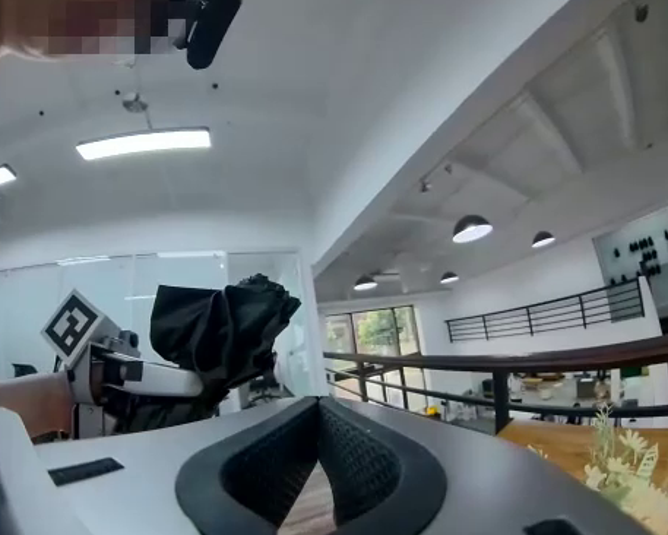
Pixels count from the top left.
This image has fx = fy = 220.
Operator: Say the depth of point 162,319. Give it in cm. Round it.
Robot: 18 cm
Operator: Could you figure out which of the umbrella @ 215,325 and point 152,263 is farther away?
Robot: point 152,263
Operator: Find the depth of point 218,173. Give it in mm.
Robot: 2667 mm
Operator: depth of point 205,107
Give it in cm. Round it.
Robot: 188 cm
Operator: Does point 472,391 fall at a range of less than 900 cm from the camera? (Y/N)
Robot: Y
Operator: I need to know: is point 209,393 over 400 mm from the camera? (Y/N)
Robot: N
